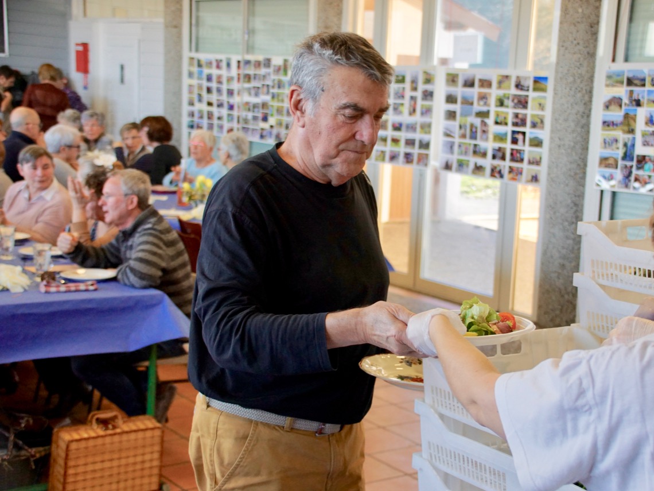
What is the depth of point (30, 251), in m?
4.00
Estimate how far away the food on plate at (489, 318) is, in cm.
179.0
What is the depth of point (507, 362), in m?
1.75
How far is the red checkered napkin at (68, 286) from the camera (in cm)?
326.6
